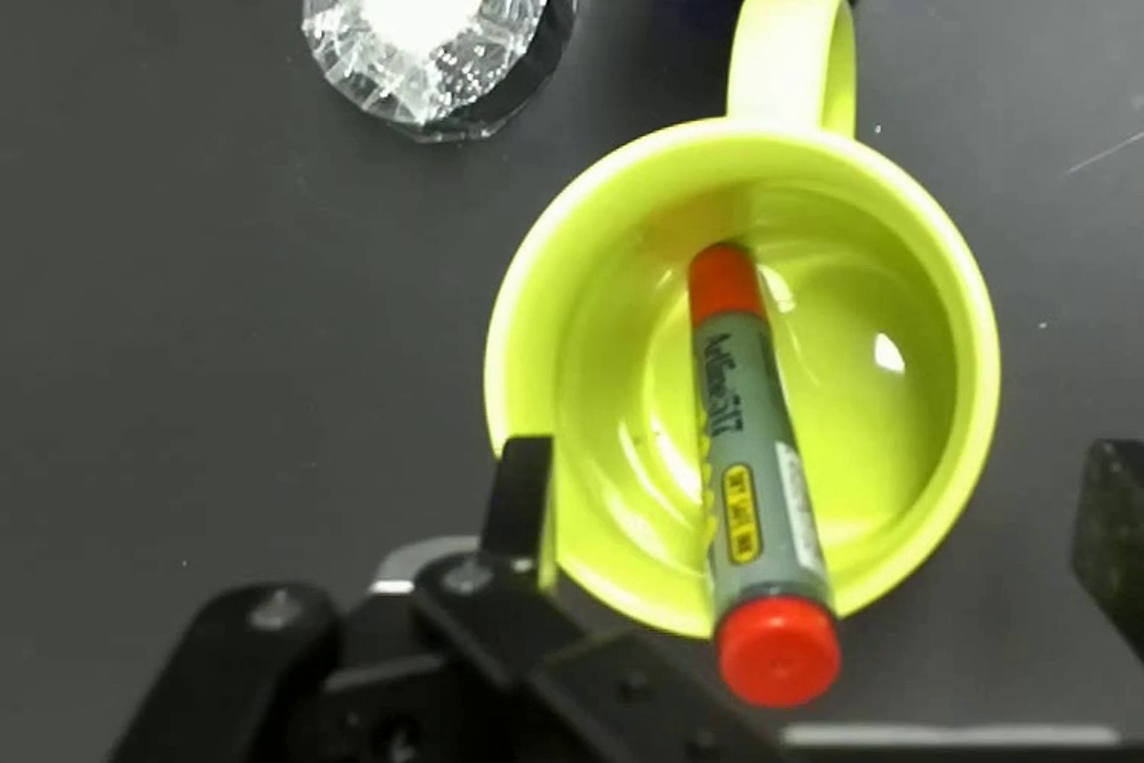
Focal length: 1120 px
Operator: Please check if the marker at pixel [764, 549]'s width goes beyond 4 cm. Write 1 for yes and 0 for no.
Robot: 0
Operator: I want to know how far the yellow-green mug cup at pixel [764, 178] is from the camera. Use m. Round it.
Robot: 0.21 m
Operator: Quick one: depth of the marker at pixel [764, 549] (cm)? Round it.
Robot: 17 cm
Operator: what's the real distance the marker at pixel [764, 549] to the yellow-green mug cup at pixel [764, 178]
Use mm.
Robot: 72 mm
